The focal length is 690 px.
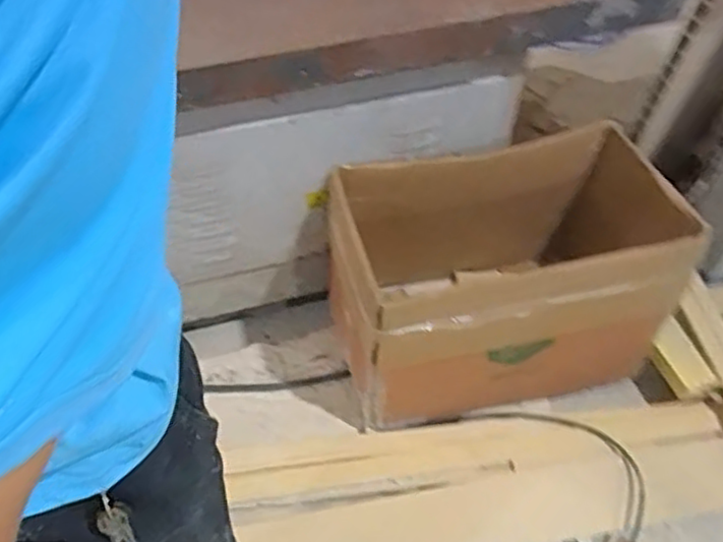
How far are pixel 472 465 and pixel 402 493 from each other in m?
0.149

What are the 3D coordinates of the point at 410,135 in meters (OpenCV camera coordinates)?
(0.091, -0.255, 1.313)

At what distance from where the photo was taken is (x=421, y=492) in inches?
52.83

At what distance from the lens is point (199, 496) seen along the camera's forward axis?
61.9 centimetres

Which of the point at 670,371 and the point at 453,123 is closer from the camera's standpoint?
the point at 453,123

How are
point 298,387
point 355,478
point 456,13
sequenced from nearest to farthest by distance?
point 456,13, point 355,478, point 298,387

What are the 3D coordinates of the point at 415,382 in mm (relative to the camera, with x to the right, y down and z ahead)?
(99, 206, 1284)

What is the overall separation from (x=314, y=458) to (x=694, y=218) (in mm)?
843

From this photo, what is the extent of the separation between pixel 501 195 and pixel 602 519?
0.669 meters

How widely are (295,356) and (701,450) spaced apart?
2.793 ft

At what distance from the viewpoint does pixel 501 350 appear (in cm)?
130.2

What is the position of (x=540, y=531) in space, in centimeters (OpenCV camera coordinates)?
(32.6, 47.6, 129.1)

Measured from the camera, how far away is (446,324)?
3.822 feet

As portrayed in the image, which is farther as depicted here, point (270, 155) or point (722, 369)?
point (722, 369)

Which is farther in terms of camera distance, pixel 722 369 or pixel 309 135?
pixel 722 369

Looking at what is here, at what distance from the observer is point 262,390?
1.491 m

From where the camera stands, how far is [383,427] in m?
1.392

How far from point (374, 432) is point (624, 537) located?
19.70 inches

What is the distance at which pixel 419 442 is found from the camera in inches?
54.90

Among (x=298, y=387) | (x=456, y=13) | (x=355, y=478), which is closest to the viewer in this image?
(x=456, y=13)

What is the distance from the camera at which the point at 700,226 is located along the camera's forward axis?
124.4 cm

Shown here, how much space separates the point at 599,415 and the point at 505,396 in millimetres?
215

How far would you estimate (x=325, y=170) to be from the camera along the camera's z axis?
1.325m
